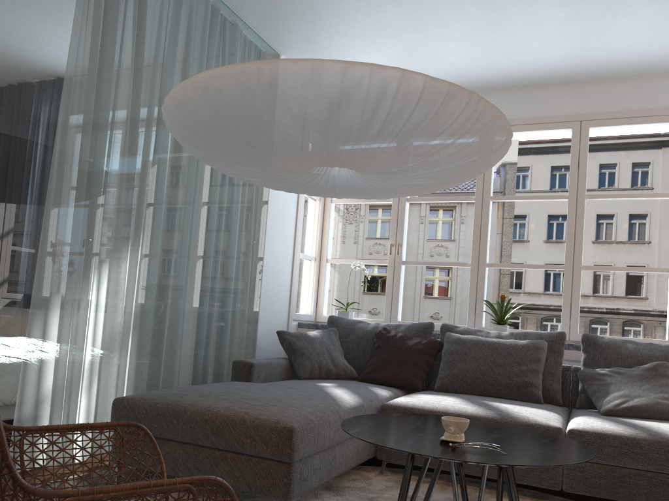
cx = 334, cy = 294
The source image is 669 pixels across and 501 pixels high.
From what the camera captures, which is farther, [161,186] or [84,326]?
[161,186]

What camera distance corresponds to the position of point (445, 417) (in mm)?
1935

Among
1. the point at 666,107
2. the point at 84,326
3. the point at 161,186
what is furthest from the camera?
the point at 666,107

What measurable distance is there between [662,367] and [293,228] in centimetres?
274

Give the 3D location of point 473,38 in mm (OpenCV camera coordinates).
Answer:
(925, -1706, 3848)

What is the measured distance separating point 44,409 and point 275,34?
285 centimetres

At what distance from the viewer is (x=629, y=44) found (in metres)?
3.78

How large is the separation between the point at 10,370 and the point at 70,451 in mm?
530

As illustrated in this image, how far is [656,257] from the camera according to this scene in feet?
168

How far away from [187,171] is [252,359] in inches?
47.5

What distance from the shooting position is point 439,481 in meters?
3.13

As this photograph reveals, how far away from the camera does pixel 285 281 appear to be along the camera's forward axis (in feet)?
14.9

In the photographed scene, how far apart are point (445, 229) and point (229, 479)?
200 feet

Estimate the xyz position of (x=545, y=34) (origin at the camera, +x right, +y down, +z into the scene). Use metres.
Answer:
(1.36, -1.68, 3.73)

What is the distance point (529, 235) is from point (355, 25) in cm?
5779

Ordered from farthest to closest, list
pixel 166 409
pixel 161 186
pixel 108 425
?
pixel 161 186
pixel 166 409
pixel 108 425

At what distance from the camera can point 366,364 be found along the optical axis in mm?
4049

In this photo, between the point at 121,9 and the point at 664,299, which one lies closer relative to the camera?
the point at 121,9

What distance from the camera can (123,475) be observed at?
2.84 metres

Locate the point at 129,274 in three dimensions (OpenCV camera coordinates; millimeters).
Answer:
(-1069, -99, 3016)

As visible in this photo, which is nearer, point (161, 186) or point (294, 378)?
point (161, 186)

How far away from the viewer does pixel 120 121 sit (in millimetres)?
2906

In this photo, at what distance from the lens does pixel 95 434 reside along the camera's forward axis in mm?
2858
